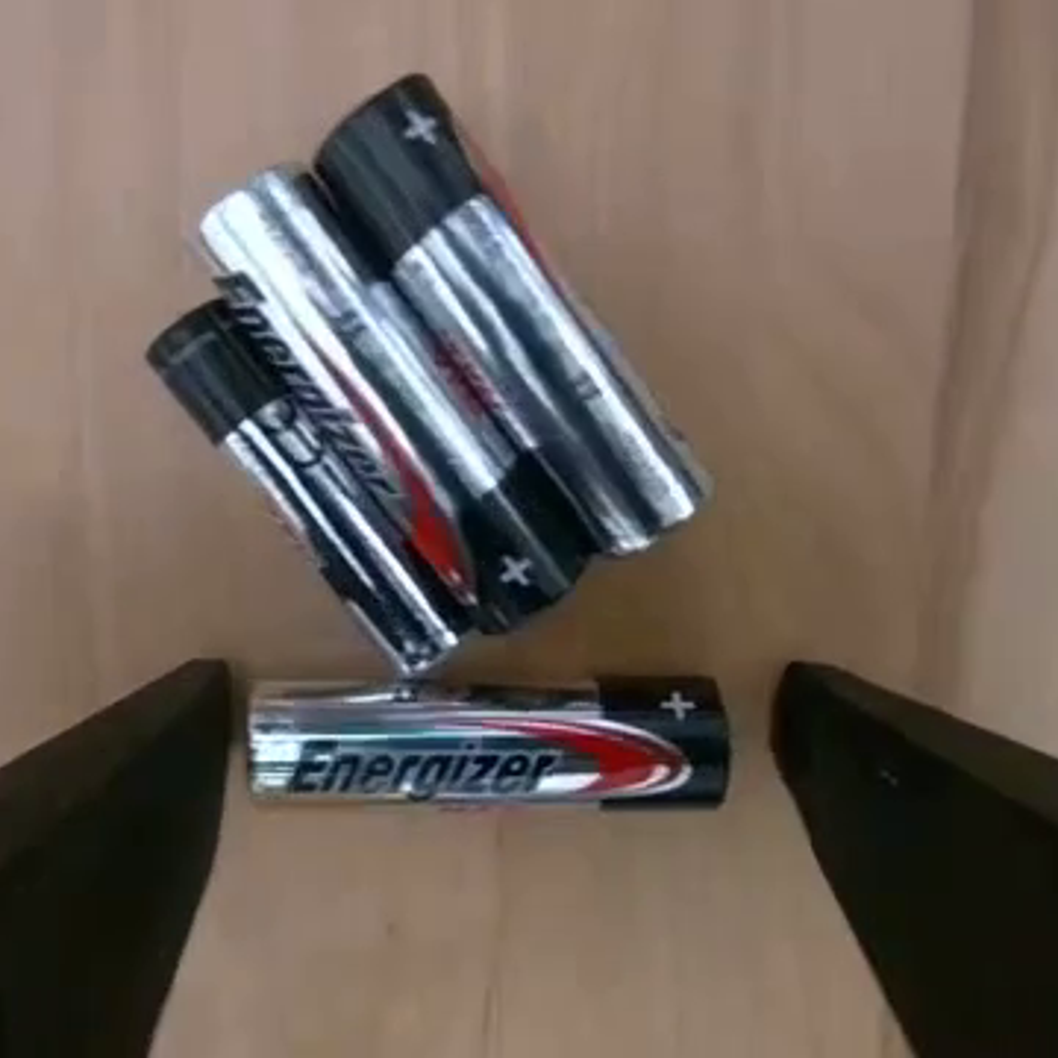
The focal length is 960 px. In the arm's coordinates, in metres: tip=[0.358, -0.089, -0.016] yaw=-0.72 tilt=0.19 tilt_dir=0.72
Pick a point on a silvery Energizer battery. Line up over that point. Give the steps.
Silvery Energizer battery: at (480, 771)
Spot straight below the gripper: (530, 703)
Gap right in the image ~ -0.007 m
Gap up in the image ~ -0.002 m
Image right, in the arm's axes = (cos(yaw), sin(yaw)) = (cos(-0.72), sin(-0.72)) = (0.752, -0.659)
Image up, in the arm's axes = (-sin(yaw), cos(yaw)) = (0.659, 0.752)
Move = gap right * image right + gap up * image up = -0.007 * (0.752, -0.659) + (-0.002) * (0.659, 0.752) = (-0.007, 0.003) m
New position = tip + move = (0.358, -0.089) + (-0.007, 0.003) = (0.351, -0.086) m
Length of the move = sqrt((-0.007)**2 + 0.003**2) = 0.008 m
Lined up before the move (within 0.02 m)? 0.008 < 0.02, so yes
